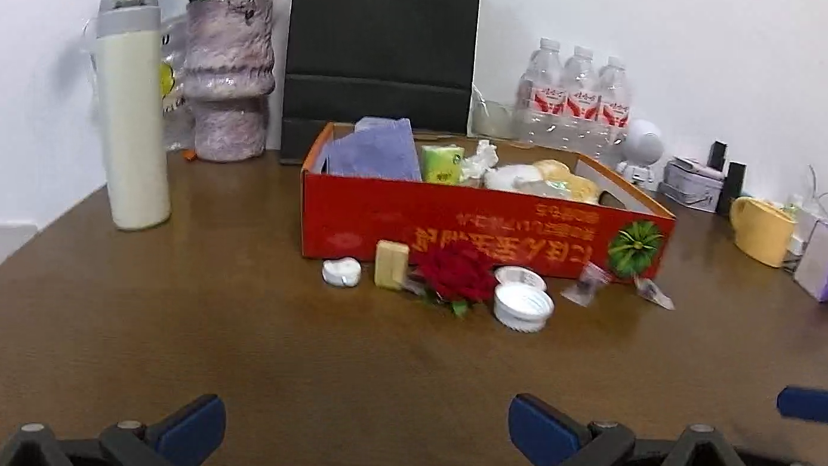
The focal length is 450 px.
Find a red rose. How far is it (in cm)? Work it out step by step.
Pixel: (458, 271)
Edge pixels: (422, 278), (491, 267)
Size in the image = √((491 - 422)² + (278 - 267)²) = 70 px
Physical size ≈ 5.0 cm
Distance from the camera = focal length · physical size / size in the image = 450 · 5.0 / 70 = 32.1 cm
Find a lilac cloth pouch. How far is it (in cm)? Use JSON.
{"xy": [378, 152], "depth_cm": 43.5}
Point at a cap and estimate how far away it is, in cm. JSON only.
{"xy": [136, 12], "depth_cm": 28.6}
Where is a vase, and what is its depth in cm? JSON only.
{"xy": [228, 61], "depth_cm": 50.8}
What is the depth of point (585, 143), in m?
0.639
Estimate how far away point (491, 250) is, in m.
0.340
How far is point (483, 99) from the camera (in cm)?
65.0
